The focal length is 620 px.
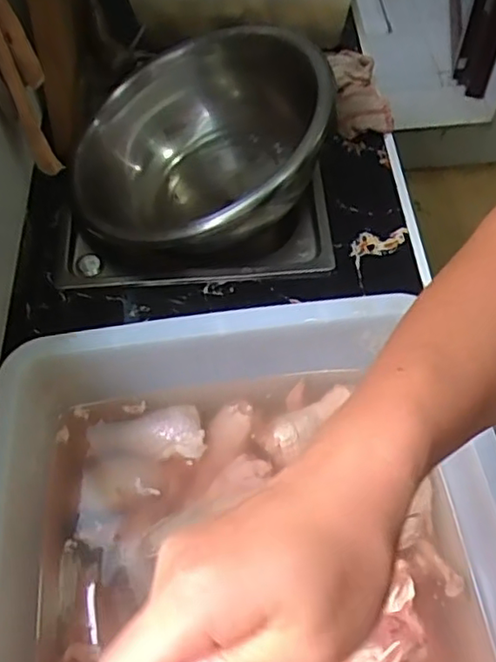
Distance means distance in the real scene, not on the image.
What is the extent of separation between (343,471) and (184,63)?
802 mm

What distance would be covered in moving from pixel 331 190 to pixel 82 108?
0.460 m

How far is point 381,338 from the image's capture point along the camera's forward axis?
574 mm

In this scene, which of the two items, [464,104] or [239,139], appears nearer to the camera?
[239,139]

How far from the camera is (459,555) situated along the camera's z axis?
501 mm

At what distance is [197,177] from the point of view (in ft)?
2.998

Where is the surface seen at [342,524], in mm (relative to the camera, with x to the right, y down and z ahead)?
(33, 68, 218)

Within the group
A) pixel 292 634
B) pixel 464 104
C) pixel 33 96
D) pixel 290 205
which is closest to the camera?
pixel 292 634

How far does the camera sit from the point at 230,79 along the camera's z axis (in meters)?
0.860

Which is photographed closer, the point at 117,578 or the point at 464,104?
the point at 117,578

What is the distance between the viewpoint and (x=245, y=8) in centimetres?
96.2

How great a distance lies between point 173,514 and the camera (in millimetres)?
538

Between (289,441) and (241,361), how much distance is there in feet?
0.275

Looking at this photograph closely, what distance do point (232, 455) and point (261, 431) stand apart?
0.114ft

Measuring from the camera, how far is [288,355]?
56.4 cm

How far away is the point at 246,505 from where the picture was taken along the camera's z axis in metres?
0.236

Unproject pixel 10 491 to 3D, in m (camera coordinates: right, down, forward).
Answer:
(-0.196, 0.132, 0.504)

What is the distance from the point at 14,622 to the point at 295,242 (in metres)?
0.519

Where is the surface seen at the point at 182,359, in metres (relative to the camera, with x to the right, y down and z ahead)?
(-0.058, 0.025, 0.549)

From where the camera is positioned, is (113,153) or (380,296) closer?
(380,296)

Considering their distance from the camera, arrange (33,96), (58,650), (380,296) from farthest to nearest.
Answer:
(33,96)
(380,296)
(58,650)

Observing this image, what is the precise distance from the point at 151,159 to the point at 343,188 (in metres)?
0.274

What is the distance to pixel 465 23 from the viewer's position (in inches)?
57.76
